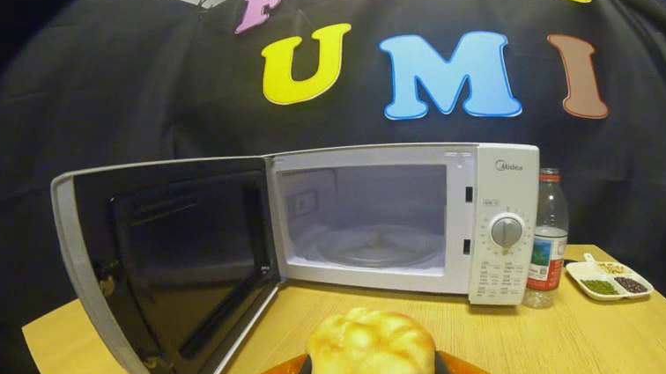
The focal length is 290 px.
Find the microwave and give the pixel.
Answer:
[410,220]

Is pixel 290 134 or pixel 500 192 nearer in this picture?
pixel 500 192

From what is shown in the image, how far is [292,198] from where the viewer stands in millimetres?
447

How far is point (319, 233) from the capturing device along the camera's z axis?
0.478 meters

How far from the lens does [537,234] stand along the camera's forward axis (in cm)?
28.4

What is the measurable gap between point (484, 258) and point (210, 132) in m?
0.957

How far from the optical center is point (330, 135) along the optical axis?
777mm

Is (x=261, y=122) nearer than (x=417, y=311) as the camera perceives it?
No

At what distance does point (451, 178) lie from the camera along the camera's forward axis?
329 mm

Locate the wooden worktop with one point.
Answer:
[613, 356]

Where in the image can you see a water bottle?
(548, 237)

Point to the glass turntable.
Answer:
(374, 250)

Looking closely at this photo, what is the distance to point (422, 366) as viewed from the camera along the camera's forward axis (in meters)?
0.099

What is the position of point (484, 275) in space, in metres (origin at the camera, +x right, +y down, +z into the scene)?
(0.180, 0.115, 0.294)

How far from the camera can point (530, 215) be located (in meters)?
0.264

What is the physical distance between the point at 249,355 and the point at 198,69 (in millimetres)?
1139

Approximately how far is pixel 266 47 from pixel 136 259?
36.28 inches

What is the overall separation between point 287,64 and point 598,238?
3.388 ft

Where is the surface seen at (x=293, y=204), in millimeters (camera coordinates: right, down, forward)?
(-62, 30, 451)

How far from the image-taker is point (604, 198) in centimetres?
47.7

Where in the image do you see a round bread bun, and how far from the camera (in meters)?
(373, 363), 0.099 meters

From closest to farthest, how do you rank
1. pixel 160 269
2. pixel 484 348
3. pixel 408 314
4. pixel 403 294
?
pixel 160 269 → pixel 484 348 → pixel 408 314 → pixel 403 294
